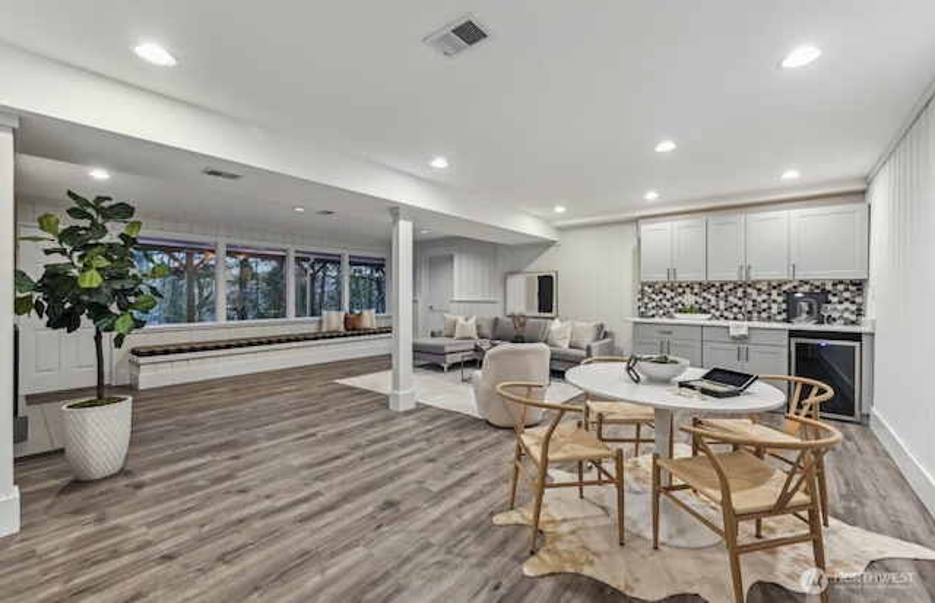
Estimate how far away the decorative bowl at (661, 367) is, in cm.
243.2
